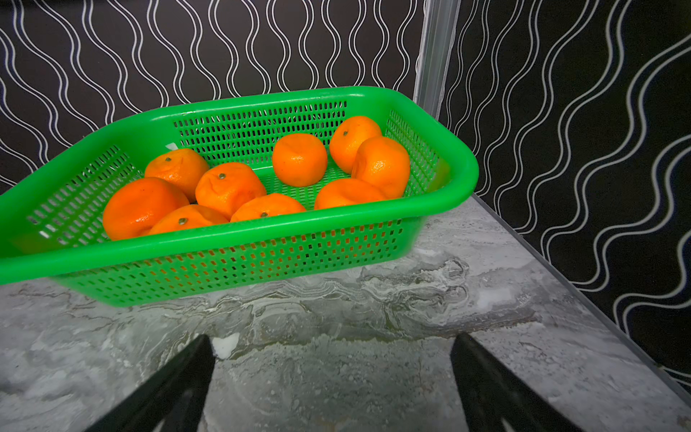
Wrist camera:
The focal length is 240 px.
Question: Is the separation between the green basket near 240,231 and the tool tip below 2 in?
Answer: Nope

